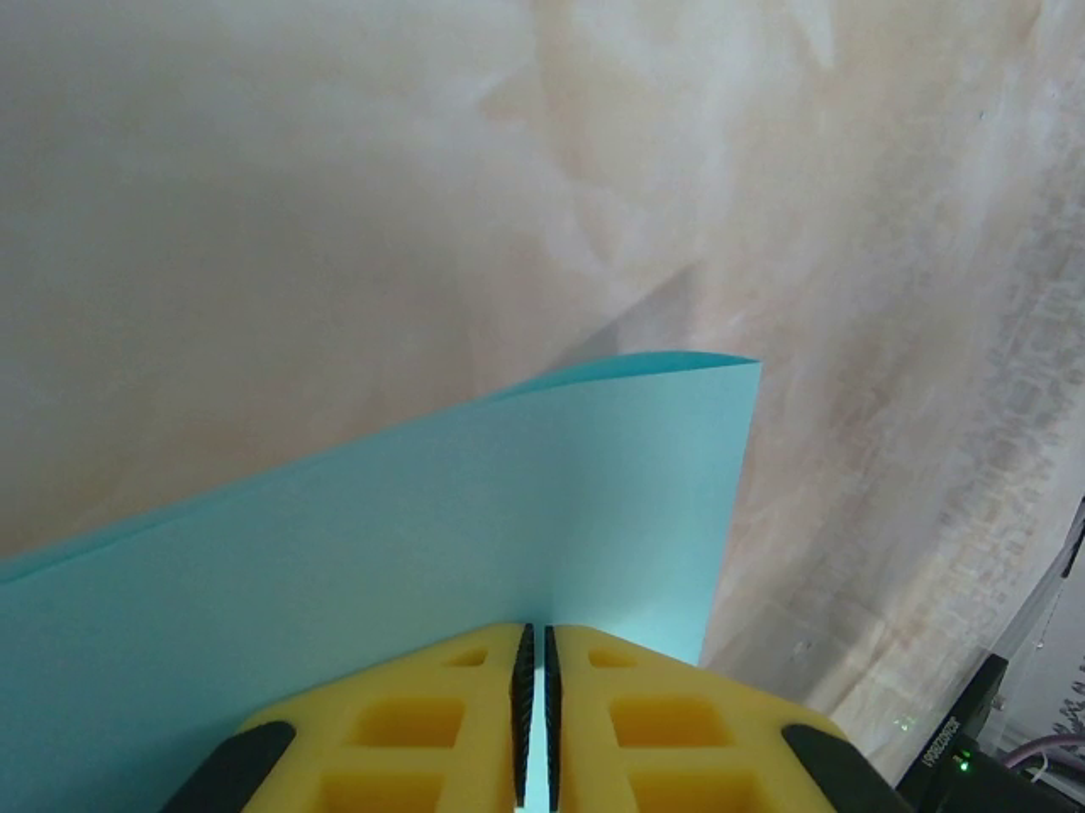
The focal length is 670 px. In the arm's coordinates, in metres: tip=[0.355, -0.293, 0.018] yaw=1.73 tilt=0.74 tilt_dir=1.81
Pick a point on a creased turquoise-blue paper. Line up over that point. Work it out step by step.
Creased turquoise-blue paper: at (567, 498)
Going straight down, the gripper lands at: (526, 646)
Error right in the picture ~ 0.006 m
Error up in the picture ~ 0.023 m
Picture right, in the arm's axes = (cos(yaw), sin(yaw)) = (cos(1.73), sin(1.73)) = (-0.159, 0.987)
Picture up, in the arm's axes = (-sin(yaw), cos(yaw)) = (-0.987, -0.159)
Move = error right * picture right + error up * picture up = 0.006 * (-0.159, 0.987) + 0.023 * (-0.987, -0.159) = (-0.024, 0.002) m
Goal = tip + move = (0.355, -0.293) + (-0.024, 0.002) = (0.331, -0.291) m
Distance to move = sqrt((-0.024)**2 + 0.002**2) = 0.024 m
Lined up to begin with (within 0.02 m)? 0.024 >= 0.02, so no
